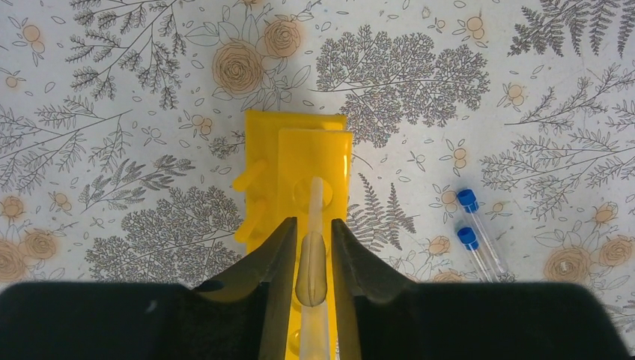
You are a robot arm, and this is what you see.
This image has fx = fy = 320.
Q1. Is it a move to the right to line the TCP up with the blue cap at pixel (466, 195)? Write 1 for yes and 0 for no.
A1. 1

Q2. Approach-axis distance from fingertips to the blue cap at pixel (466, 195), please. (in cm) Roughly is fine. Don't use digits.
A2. eight centimetres

